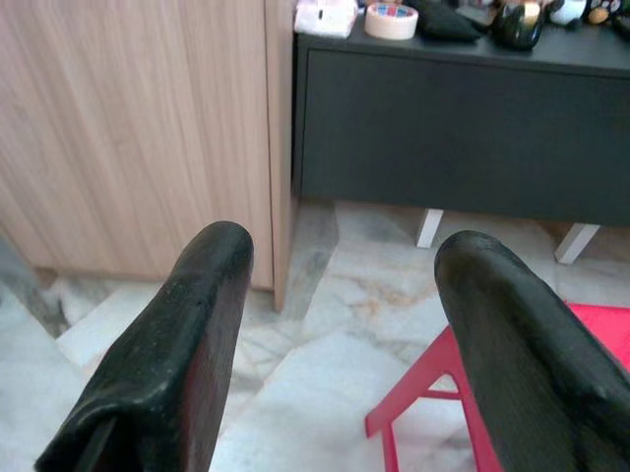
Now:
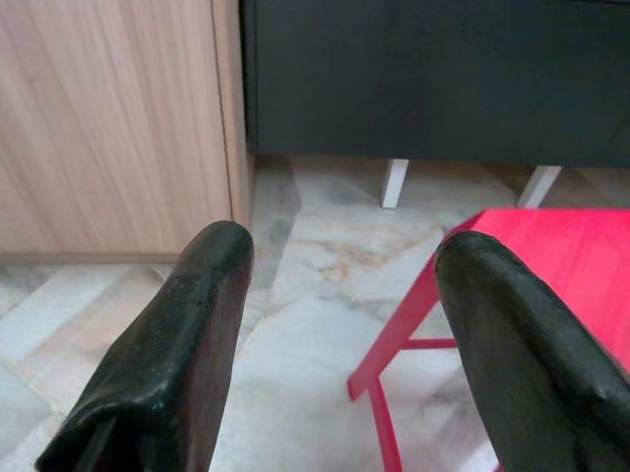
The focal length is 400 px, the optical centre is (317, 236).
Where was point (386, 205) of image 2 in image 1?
[420, 244]
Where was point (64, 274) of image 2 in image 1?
[125, 289]
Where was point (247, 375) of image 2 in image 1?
[273, 400]
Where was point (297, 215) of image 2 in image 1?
[334, 249]
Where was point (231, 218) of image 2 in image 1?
[272, 258]
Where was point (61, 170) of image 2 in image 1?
[131, 209]
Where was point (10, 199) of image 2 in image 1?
[89, 228]
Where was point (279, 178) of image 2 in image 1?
[321, 210]
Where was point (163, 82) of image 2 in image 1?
[221, 147]
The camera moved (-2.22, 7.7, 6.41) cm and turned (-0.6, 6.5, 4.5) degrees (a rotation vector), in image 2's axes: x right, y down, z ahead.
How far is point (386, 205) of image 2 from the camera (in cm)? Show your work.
In image 1: (420, 244)
Lens distortion: small
Without the rotation = (420, 244) rotated by (0.6, -6.5, -4.5) degrees = (373, 234)
Parallax in y = 234 - 205 = 29 px
Pixels from centre = 234 - 236 = -2 px
Depth = (focal length · move down - pixels from centre · move ahead) / parallax = (400 · 7.7 - (-2) · 6.41) / 29 = (3080 - (-12.82)) / 29 = 3092.82 / 29 = 106.6 cm
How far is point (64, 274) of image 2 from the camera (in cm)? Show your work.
In image 1: (125, 289)
Lens distortion: small
Without the rotation = (125, 289) rotated by (0.6, -6.5, -4.5) degrees = (71, 306)
Parallax in y = 306 - 274 = 32 px
Pixels from centre = 306 - 236 = 70 px
Depth = (focal length · move down - pixels from centre · move ahead) / parallax = (400 · 7.7 - 70 · 6.41) / 32 = (3080 - 448.7) / 32 = 2631.3 / 32 = 82.2 cm
